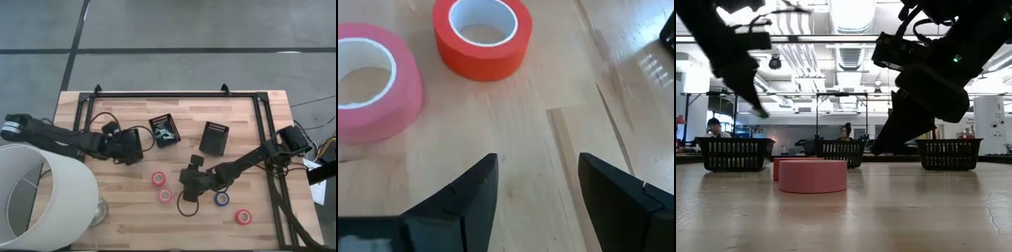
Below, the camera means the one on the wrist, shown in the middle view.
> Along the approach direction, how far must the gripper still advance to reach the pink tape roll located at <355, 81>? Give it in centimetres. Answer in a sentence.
Measured along the approach axis, the fingertips are short of the pink tape roll located at <355, 81> by 4.8cm.
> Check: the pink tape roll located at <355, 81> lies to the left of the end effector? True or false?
True
